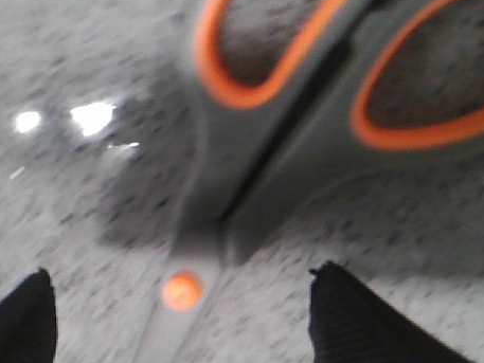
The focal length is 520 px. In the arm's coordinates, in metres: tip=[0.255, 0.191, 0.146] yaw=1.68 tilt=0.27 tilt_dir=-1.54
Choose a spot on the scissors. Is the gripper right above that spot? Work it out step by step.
Scissors: at (290, 115)
Where the gripper would land: (219, 246)
Offset right in the image ≈ 0.018 m
Offset up in the image ≈ 0.039 m
Image right, in the arm's axes = (cos(yaw), sin(yaw)) = (cos(1.68), sin(1.68)) = (-0.109, 0.994)
Image up, in the arm's axes = (-sin(yaw), cos(yaw)) = (-0.994, -0.109)
Move = offset right * image right + offset up * image up = 0.018 * (-0.109, 0.994) + 0.039 * (-0.994, -0.109) = (-0.041, 0.014) m
Target = tip + move = (0.255, 0.191) + (-0.041, 0.014) = (0.214, 0.205) m
Length of the move = sqrt((-0.041)^2 + 0.014^2) = 0.043 m
Lined up (within 0.02 m)? 0.043 >= 0.02, so no
